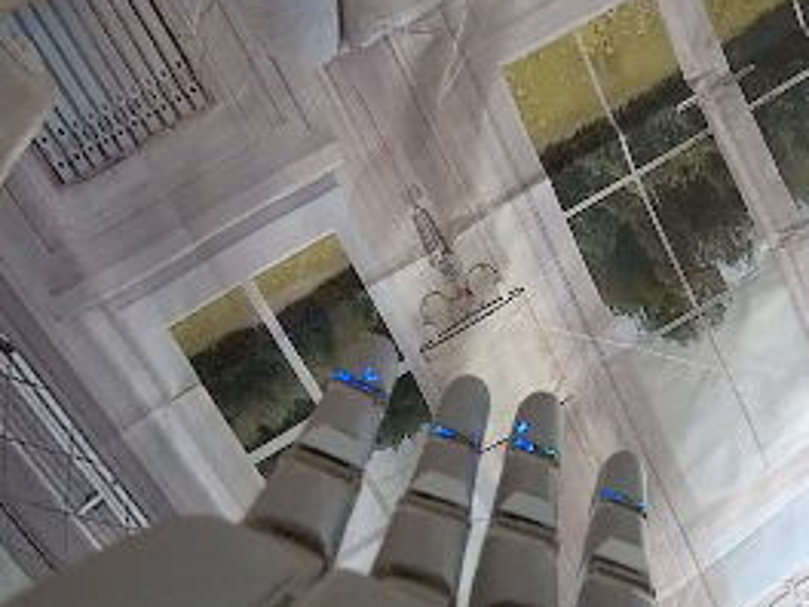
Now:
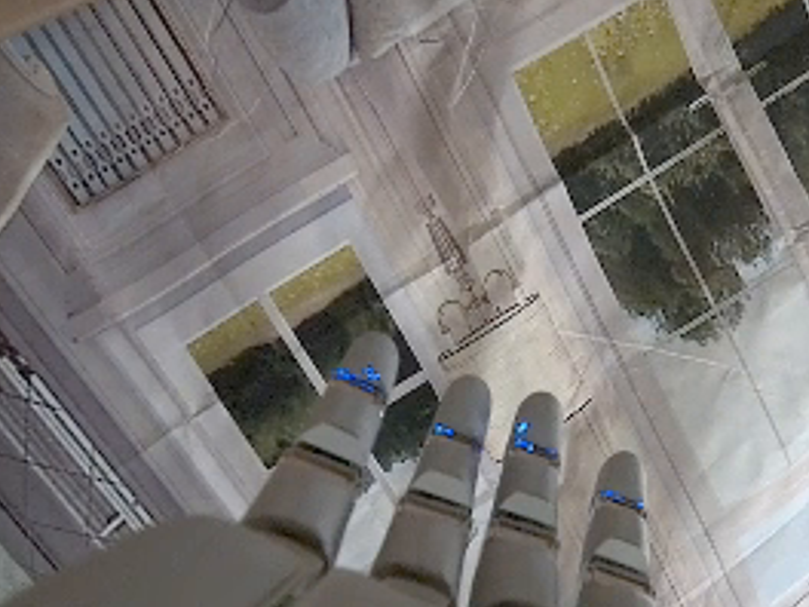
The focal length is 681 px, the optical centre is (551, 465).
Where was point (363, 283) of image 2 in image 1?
[347, 271]
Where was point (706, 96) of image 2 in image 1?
[694, 97]
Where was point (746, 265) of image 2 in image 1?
[729, 267]
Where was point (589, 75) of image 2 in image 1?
[578, 72]
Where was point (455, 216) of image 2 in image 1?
[440, 207]
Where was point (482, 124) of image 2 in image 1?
[470, 117]
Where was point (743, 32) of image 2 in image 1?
[733, 34]
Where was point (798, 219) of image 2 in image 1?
[782, 223]
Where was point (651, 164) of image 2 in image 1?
[636, 163]
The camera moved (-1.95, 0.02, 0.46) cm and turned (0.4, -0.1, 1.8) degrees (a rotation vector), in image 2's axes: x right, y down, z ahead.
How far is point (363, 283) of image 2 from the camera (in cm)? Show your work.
In image 1: (347, 271)
Lens distortion: small, but non-square pixels can throw off triangulation
Estimated depth ≈ 61.2 cm
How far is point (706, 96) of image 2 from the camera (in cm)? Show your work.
In image 1: (694, 97)
Lens distortion: small, but non-square pixels can throw off triangulation
Estimated depth ≈ 62.3 cm
